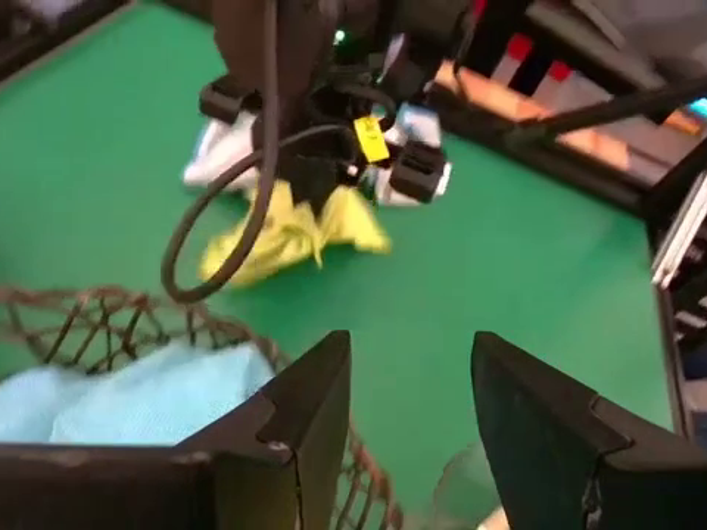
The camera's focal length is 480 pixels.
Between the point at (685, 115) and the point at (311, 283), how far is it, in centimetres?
It comes to 68.8 cm.
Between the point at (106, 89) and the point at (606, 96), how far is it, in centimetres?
It comes to 76.9 cm.
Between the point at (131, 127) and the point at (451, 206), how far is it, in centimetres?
It comes to 34.0 cm.
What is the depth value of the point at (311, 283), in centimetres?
I'd estimate 41.9 cm.
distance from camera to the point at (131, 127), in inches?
Roughly 18.4 in from the viewpoint.
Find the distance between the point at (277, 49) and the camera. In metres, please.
The point at (277, 49) sits about 0.233 m away.
